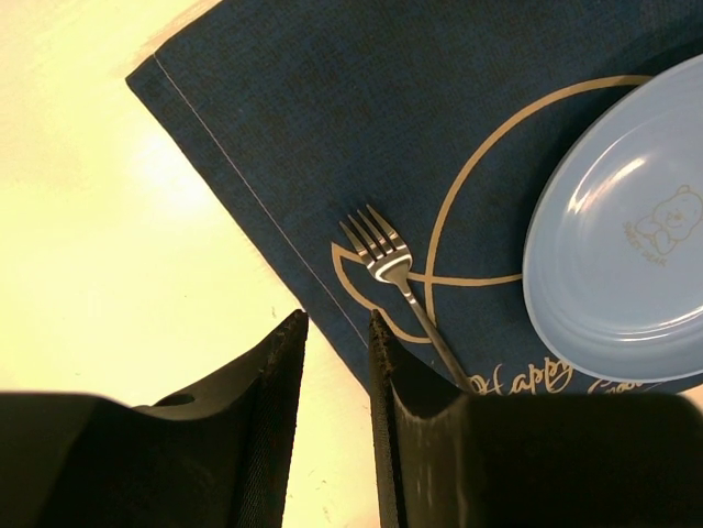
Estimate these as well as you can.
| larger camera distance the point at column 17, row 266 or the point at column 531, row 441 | point at column 17, row 266 |
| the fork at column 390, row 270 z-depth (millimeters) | 258 |
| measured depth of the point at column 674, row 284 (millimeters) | 274 |
